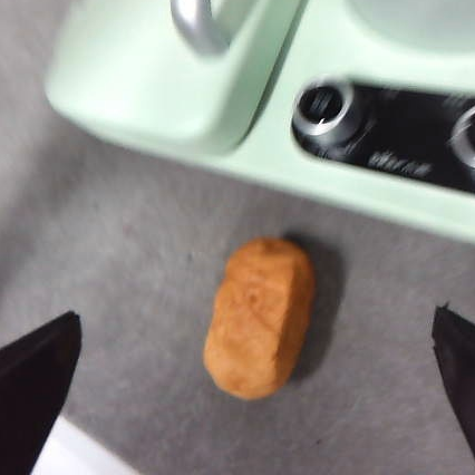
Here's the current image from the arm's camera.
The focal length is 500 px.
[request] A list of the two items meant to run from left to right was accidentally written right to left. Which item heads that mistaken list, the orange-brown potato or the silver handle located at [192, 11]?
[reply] the orange-brown potato
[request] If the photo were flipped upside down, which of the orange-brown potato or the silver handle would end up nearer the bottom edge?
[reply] the silver handle
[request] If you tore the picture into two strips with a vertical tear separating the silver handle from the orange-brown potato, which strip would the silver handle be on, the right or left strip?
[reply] left
